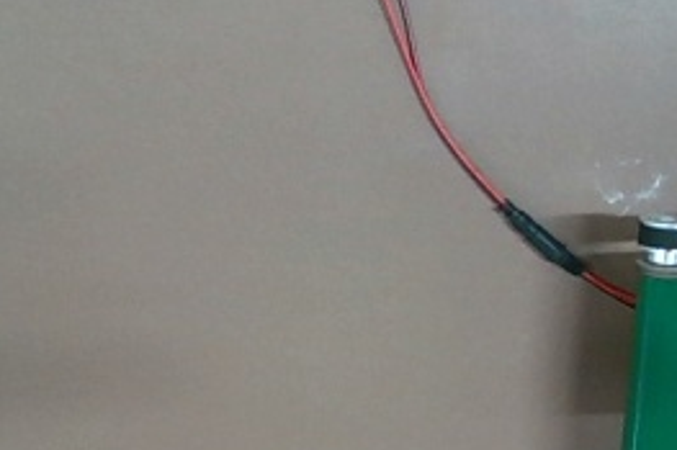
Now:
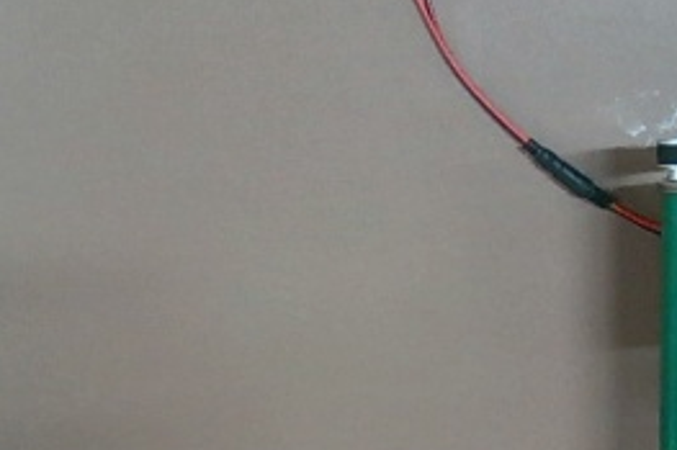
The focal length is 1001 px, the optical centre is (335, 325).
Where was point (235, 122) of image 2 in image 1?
[200, 159]
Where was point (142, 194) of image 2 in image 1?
[95, 227]
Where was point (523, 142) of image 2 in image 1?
[499, 203]
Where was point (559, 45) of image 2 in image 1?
[544, 105]
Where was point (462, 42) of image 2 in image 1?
[444, 94]
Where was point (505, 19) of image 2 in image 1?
[491, 74]
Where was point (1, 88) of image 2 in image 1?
out of view
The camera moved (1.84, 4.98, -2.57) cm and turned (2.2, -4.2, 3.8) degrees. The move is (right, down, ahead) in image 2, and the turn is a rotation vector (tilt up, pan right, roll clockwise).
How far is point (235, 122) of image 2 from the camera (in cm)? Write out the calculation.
Same point in image 1: (200, 159)
Lens distortion: small
Corrected for the turn = (200, 159) rotated by (-2.2, 4.2, -3.8) degrees = (265, 206)
Disparity in y = 206 − 122 = 84 px
Pixels from centre = 206 − 325 = -119 px
Depth = (focal length × move down − pixels from centre × move ahead) ÷ disparity = (1001 × 4.98 − (-119) × (-2.57)) ÷ 84 = (4984.98 − 305.83) ÷ 84 = 4679.15 ÷ 84 = 55.7 cm
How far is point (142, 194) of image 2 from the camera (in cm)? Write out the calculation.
Same point in image 1: (95, 227)
Lens distortion: small
Corrected for the turn = (95, 227) rotated by (-2.2, 4.2, -3.8) degrees = (167, 280)
Disparity in y = 280 − 194 = 86 px
Pixels from centre = 280 − 325 = -45 px
Depth = (focal length × move down − pixels from centre × move ahead) ÷ disparity = (1001 × 4.98 − (-45) × (-2.57)) ÷ 86 = (4984.98 − 115.65) ÷ 86 = 4869.33 ÷ 86 = 56.6 cm
